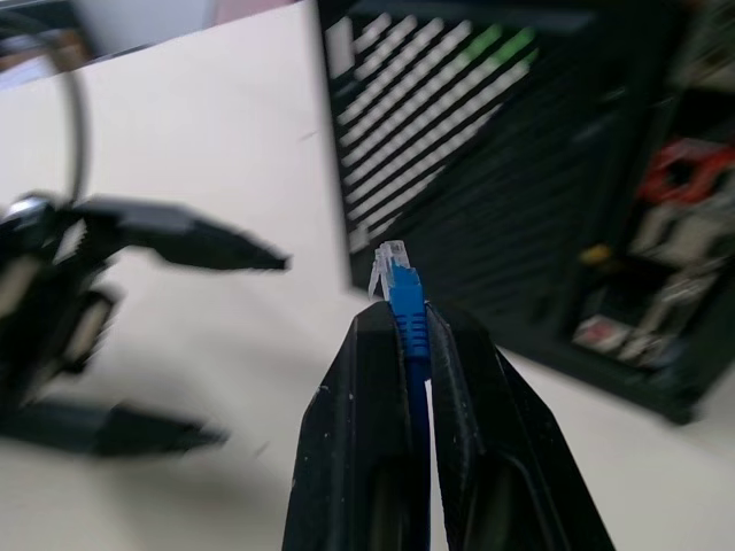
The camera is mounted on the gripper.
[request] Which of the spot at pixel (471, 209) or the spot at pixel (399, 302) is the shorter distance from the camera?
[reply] spot at pixel (399, 302)
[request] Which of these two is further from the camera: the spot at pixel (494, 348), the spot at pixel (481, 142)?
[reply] spot at pixel (481, 142)
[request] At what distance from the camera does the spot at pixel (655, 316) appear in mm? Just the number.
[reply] 179
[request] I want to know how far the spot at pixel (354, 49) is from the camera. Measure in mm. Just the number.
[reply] 170
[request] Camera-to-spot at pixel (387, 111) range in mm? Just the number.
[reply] 179
